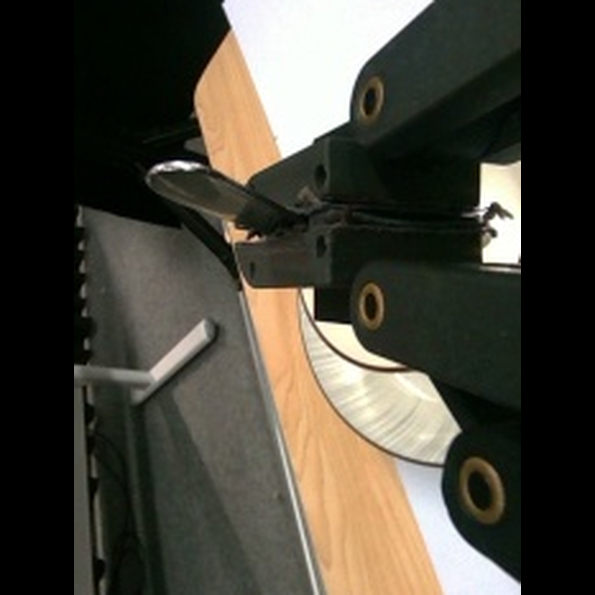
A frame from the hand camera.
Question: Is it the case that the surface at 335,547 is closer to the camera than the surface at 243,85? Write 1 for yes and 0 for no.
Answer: 1

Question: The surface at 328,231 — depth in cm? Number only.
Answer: 8.4

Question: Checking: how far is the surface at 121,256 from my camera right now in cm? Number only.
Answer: 217.7

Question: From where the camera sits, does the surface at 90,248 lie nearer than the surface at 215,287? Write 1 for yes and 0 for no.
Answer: 0

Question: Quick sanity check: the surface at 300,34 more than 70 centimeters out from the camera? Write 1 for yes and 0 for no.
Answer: 0

